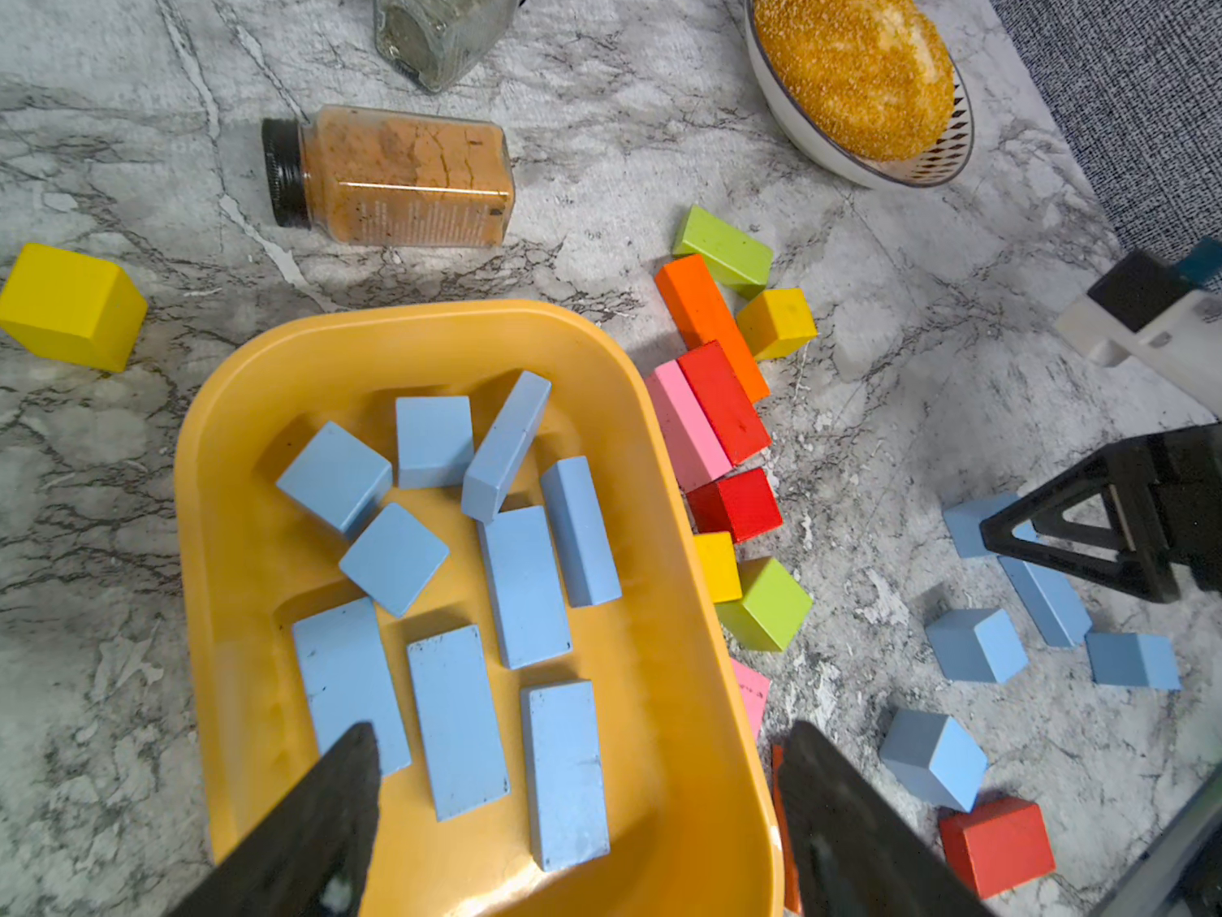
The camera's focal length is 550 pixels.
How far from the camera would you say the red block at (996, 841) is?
0.275 metres
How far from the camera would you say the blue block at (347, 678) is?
0.199 metres
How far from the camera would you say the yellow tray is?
0.216 metres
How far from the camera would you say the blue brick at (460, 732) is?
0.206 metres
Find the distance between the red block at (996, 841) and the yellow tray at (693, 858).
0.180 metres
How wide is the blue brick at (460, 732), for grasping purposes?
0.028 metres
